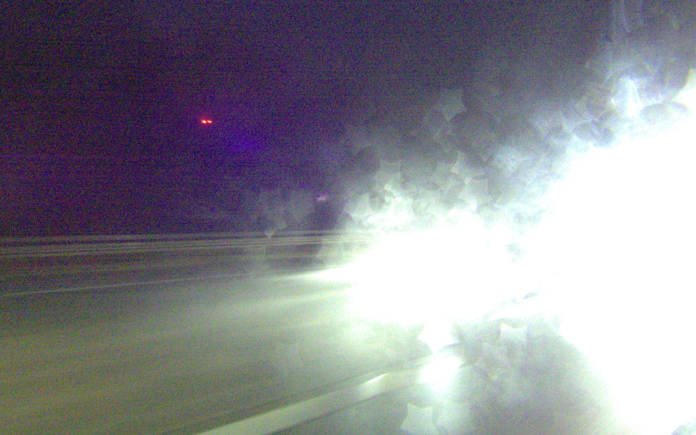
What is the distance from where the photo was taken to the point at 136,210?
17.8m

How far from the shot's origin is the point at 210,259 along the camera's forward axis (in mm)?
13564

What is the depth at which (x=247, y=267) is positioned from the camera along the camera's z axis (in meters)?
12.0

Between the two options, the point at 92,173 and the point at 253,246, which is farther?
the point at 92,173

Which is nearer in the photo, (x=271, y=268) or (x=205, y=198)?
(x=271, y=268)

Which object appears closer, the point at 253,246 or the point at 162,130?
the point at 253,246

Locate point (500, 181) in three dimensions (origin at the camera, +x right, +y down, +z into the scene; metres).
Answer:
(12.99, -2.95, 36.31)

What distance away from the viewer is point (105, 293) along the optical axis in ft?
26.6

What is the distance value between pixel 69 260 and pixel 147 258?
6.69ft

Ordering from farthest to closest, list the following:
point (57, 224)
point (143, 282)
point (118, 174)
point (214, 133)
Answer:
point (214, 133)
point (118, 174)
point (57, 224)
point (143, 282)

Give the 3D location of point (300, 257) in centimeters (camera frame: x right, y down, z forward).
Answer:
(-167, 136, 1525)

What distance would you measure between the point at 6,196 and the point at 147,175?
270 inches

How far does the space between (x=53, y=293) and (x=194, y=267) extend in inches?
160

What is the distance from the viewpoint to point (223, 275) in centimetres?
1050

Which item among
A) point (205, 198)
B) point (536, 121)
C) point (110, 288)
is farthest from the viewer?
point (536, 121)

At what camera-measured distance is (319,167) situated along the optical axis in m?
26.9

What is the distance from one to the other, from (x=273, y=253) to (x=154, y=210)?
6.73 m

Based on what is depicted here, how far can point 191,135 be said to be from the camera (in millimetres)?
20576

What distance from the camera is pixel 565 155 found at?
44.0 m

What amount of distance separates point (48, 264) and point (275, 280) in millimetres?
6575

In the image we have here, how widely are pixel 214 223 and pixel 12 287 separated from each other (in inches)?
464

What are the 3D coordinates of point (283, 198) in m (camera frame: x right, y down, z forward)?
(-3.62, -1.04, 23.86)

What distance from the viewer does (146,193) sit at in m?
18.0
